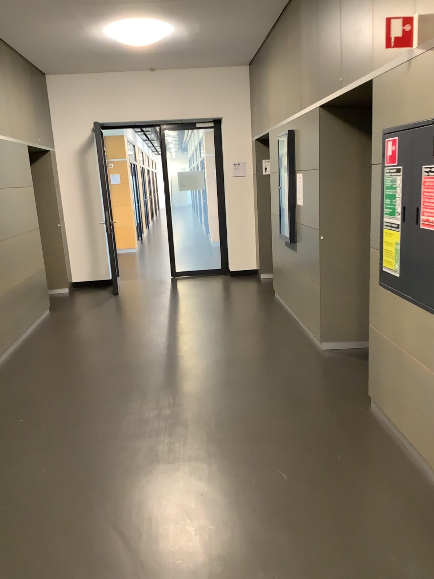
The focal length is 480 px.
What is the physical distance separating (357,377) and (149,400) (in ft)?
5.24

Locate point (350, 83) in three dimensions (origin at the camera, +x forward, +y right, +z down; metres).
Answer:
(2.99, 0.84, -1.24)

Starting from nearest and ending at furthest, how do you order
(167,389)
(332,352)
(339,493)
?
(339,493), (167,389), (332,352)

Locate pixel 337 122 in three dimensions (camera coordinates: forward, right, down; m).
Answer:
(3.92, 0.98, -1.31)

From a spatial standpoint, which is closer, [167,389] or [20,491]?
[20,491]

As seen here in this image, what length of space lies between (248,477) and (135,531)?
2.14 feet

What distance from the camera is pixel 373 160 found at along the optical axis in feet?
8.87

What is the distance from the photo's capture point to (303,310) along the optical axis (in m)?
4.79

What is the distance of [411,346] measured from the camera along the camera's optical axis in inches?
101

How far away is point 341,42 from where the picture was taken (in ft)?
10.5

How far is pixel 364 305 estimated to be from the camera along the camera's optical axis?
4.30 meters

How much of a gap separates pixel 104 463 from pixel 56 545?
622mm

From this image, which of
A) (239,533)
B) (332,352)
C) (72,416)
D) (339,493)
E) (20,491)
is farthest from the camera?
(332,352)

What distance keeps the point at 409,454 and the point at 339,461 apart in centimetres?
39

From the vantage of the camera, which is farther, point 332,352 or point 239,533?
point 332,352

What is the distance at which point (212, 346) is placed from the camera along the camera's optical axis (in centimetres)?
459

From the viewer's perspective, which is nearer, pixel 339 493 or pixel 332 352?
pixel 339 493

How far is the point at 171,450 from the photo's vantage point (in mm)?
2859

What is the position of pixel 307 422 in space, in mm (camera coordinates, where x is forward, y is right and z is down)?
(3074, 583, 892)

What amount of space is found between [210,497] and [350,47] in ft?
9.11

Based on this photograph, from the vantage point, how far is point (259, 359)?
4.19 metres

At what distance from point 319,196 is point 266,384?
1630 millimetres

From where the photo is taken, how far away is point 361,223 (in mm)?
4121
